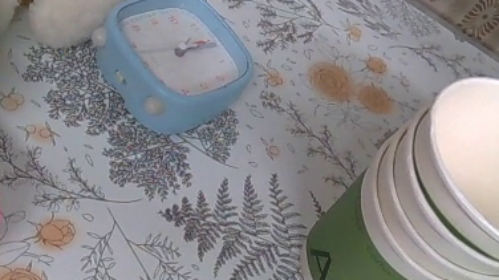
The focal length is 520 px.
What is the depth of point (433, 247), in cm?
22.2
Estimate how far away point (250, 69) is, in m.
0.36
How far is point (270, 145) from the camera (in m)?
0.38
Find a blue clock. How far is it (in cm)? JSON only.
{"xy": [178, 64], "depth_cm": 34.7}
